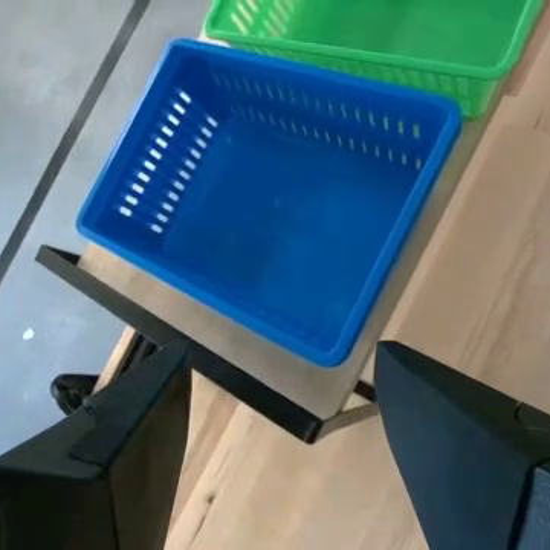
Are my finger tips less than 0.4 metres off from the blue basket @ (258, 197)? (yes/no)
yes
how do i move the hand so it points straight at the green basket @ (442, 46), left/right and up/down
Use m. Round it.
right: 0.09 metres / up: 0.08 metres
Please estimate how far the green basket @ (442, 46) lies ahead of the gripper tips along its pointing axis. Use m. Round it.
0.19 metres
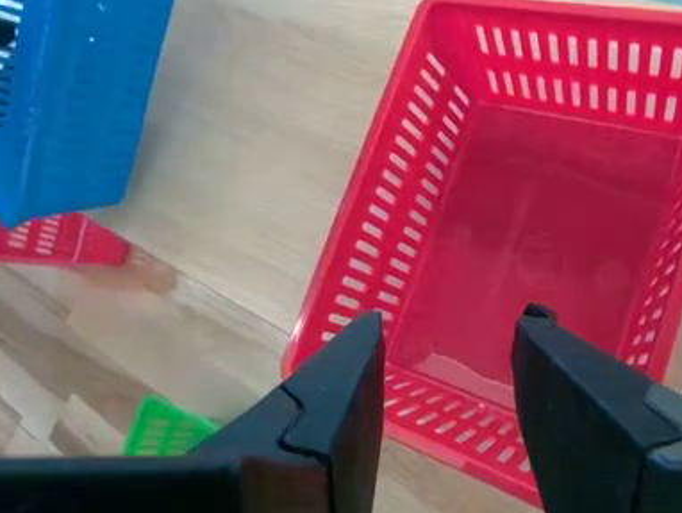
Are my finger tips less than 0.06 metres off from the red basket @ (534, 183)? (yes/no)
no
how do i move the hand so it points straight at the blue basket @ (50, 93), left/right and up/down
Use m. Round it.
left: 0.17 metres / up: 0.02 metres
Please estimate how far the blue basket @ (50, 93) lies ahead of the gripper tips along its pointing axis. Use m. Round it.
0.18 metres
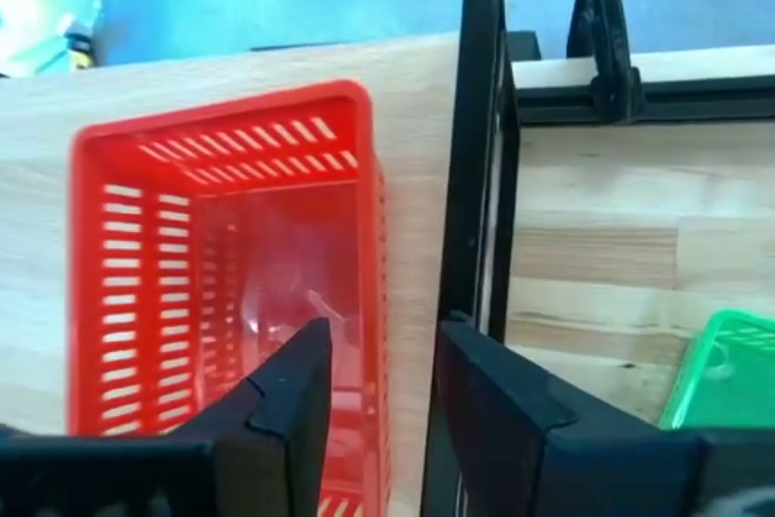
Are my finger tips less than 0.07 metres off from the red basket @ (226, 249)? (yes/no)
no
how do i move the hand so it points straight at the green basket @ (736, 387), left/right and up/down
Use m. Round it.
right: 0.21 metres / down: 0.11 metres
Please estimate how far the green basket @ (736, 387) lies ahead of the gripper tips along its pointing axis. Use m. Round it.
0.13 metres
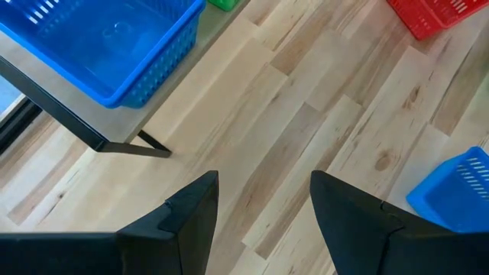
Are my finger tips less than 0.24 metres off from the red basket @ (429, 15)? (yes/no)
no
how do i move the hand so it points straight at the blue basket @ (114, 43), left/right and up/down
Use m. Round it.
left: 0.14 metres / up: 0.06 metres
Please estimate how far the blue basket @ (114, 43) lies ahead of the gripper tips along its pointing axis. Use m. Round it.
0.16 metres
